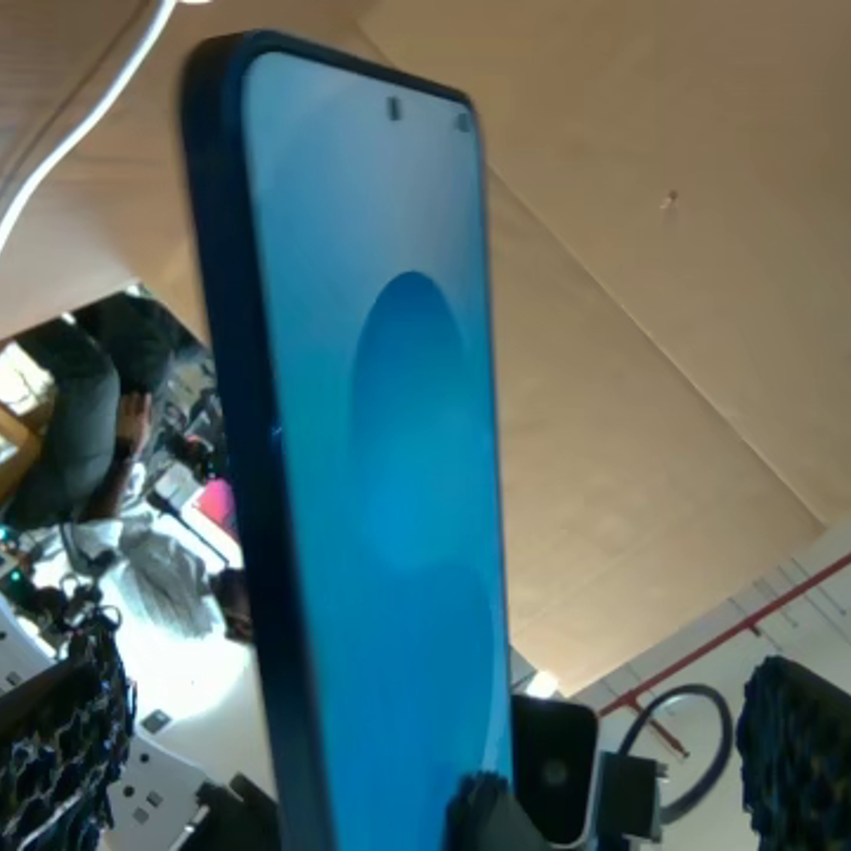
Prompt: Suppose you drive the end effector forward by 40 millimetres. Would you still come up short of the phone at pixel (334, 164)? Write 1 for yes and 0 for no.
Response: 0

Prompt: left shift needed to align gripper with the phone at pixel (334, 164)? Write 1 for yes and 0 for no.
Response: 1

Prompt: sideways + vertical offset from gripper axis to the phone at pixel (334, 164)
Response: left by 12 millimetres, up by 60 millimetres

